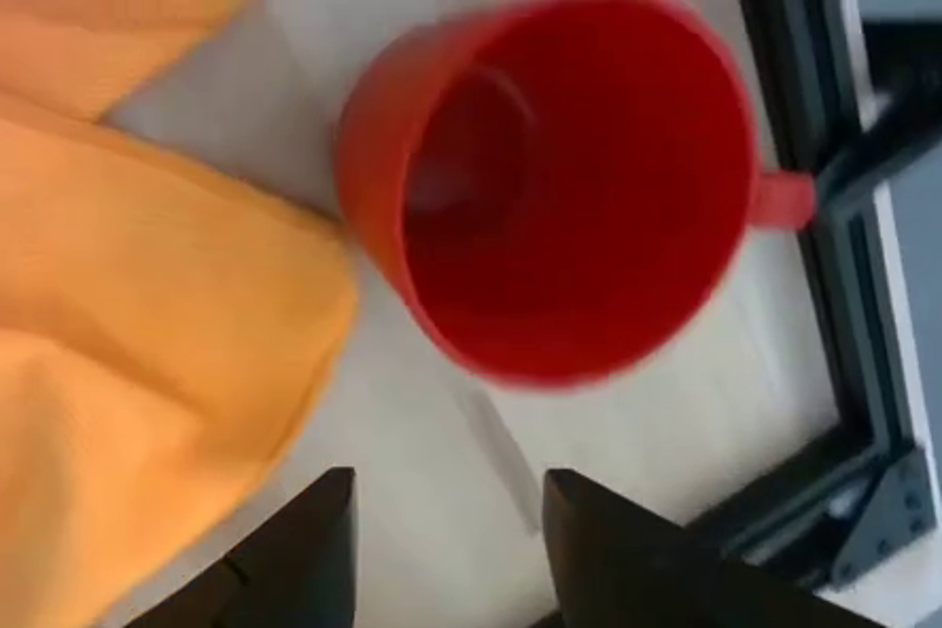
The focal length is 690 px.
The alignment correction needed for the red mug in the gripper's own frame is 1.5 in to the right and 1.5 in up.
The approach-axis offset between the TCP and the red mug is 5.3 in.
